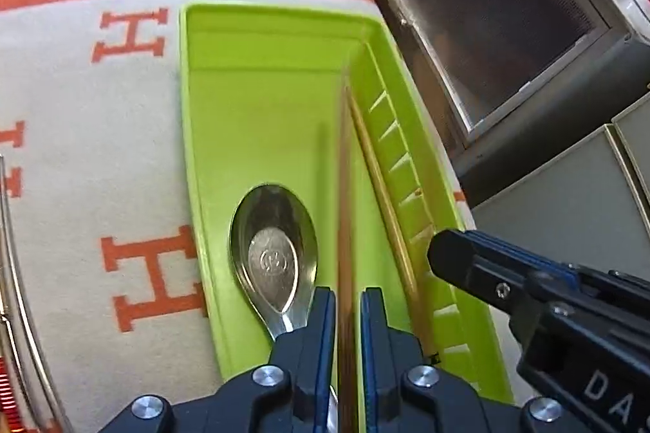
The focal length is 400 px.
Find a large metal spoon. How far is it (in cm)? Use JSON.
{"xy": [273, 248], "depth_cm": 18.3}
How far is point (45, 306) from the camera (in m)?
0.13
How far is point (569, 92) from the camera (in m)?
0.47
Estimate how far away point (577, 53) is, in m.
0.43
